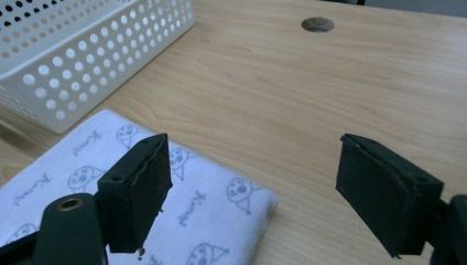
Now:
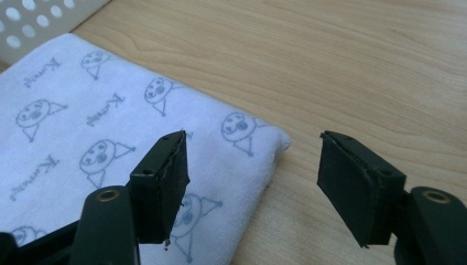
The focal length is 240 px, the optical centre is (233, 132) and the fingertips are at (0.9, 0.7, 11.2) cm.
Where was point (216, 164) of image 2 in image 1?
[223, 220]
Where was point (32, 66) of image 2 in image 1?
[79, 138]
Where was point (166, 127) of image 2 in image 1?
[184, 189]
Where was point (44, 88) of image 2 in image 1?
[88, 156]
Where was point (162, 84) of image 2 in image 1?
[180, 154]
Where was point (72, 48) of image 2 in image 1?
[109, 122]
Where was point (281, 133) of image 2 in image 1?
[271, 194]
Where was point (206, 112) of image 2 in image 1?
[215, 177]
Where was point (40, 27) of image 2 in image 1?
[80, 101]
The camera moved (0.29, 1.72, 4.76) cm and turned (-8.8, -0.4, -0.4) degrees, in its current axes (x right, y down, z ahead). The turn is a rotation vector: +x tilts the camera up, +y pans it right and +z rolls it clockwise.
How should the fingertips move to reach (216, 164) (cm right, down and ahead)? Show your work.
Same point in image 1: (223, 220)
Lens distortion: small
With the camera's turn undone = (223, 220) rotated by (8.8, 0.4, 0.4) degrees = (225, 180)
Disparity in y = 180 - 164 = 16 px
Pixels from centre = 180 - 132 = 48 px
Depth = (focal length * move down - pixels from centre * move ahead) / disparity = (240 * 1.72 - 48 * 4.76) / 16 = (412.8 - 228.48) / 16 = 184.32 / 16 = 11.5 cm
Right of the camera = (x - centre x) * depth / focal length = (216 - 233) * 11.5 / 240 = -0.8 cm
Down from the camera = (y - centre y) * depth / focal length = (164 - 132) * 11.5 / 240 = 1.5 cm
From the fingertips = (right, down, depth) - fingertips = (-0.8, 1.5, 11.5) - (0.9, 0.7, 11.2) = (-1.7, 0.8, 0.3) cm
If I closed now, would that point be between the fingertips? yes
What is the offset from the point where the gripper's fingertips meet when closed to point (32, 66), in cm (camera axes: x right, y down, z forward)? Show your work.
Same point in image 1: (79, 138)
Lens distortion: small
With the camera's turn undone = (79, 138) rotated by (8.8, 0.4, 0.4) degrees = (80, 100)
Disparity in x = 80 - 32 = 48 px
Pixels from centre = 80 - 233 = -153 px
Depth = (focal length * move right - pixels from centre * move ahead) / disparity = (240 * 0.29 - (-153) * 4.76) / 48 = (69.6 - (-728.28)) / 48 = 797.88 / 48 = 16.6 cm
Right of the camera = (x - centre x) * depth / focal length = (32 - 233) * 16.6 / 240 = -13.9 cm
Down from the camera = (y - centre y) * depth / focal length = (66 - 132) * 16.6 / 240 = -4.6 cm
From the fingertips = (right, down, depth) - fingertips = (-13.9, -4.6, 16.6) - (0.9, 0.7, 11.2) = (-14.8, -5.3, 5.4) cm
If I closed now, would that point be between the fingertips? no
